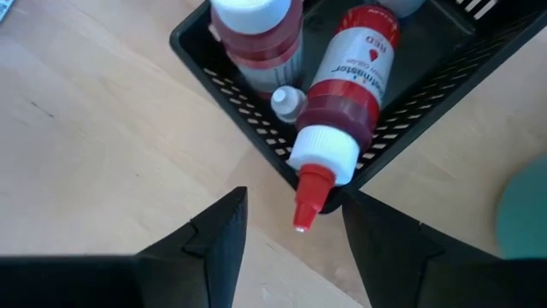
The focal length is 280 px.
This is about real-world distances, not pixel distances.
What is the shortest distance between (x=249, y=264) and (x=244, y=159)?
6.6 cm

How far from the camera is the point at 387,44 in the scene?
0.14 metres

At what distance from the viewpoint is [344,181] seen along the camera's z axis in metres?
0.12

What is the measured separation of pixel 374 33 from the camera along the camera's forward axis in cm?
13.5

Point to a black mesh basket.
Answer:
[255,108]

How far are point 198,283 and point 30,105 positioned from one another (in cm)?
22.6

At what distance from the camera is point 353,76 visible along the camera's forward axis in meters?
0.12

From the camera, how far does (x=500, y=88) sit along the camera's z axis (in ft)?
0.53

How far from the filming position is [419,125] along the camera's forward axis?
0.384 ft

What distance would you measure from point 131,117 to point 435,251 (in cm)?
19.1

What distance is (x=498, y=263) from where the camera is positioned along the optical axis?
1.67 inches

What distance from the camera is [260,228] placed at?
175mm

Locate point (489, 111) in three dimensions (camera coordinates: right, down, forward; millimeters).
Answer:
(128, -24, 162)

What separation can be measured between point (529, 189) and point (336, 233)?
111 mm

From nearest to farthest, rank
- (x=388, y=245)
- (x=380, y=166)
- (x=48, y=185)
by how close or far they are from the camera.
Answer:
1. (x=388, y=245)
2. (x=380, y=166)
3. (x=48, y=185)

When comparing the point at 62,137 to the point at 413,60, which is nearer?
the point at 413,60

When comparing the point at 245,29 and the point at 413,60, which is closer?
the point at 245,29

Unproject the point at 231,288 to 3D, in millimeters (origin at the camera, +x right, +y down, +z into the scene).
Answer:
(-12, 40, 81)
